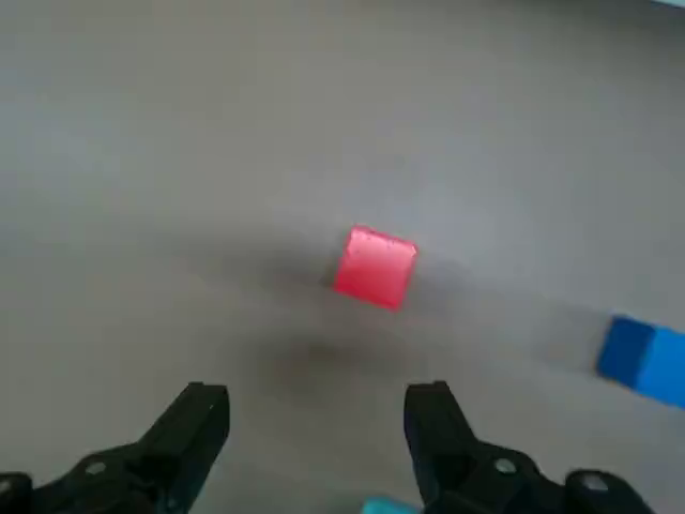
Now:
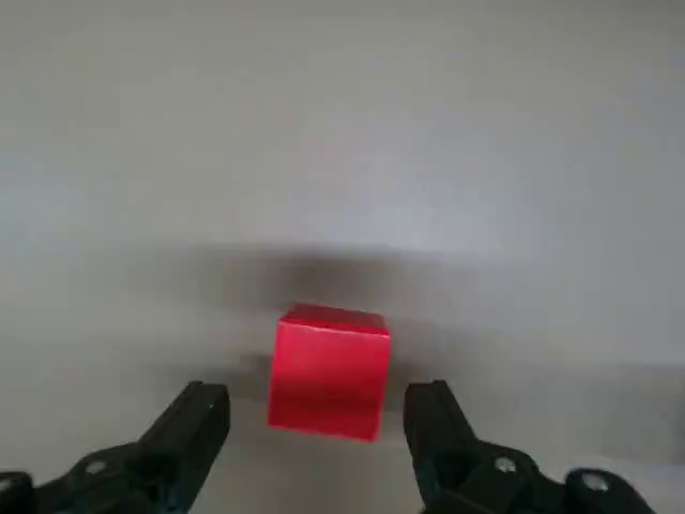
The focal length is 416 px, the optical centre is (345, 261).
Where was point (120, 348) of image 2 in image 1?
[236, 234]
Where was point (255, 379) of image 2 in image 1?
[319, 268]
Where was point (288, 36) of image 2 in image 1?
[378, 50]
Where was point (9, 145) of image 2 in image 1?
[186, 92]
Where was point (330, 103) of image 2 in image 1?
[398, 97]
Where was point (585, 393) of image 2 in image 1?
[530, 312]
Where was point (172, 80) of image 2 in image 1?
[298, 66]
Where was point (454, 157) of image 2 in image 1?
[472, 146]
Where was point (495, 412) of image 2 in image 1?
[470, 314]
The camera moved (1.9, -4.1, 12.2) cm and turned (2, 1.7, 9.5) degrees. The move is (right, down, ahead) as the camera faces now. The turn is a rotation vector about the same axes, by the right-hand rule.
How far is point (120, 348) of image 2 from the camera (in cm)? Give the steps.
Same point in image 1: (236, 234)
Lens distortion: small
Corrected for the turn = (236, 234) rotated by (-2, -1.7, -9.5) degrees = (221, 268)
Parallax in x = 221 − 120 = 101 px
Pixels from centre = 221 − 345 = -124 px
Depth = (focal length × move right − pixels from centre × move ahead) / parallax = (416 × 1.9 − (-124) × 12.2) / 101 = (790.4 − (-1512.8)) / 101 = 2303.2 / 101 = 22.8 cm
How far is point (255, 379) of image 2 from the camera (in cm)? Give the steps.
Same point in image 1: (319, 268)
Lens distortion: small
Corrected for the turn = (319, 268) rotated by (-2, -1.7, -9.5) degrees = (309, 288)
Parallax in y = 288 − 379 = -91 px
Pixels from centre = 288 − 261 = 27 px
Depth = (focal length × move down − pixels from centre × move ahead) / parallax = (416 × (-4.1) − 27 × 12.2) / (-91) = (-1705.6 − 329.4) / (-91) = -2035 / (-91) = 22.4 cm
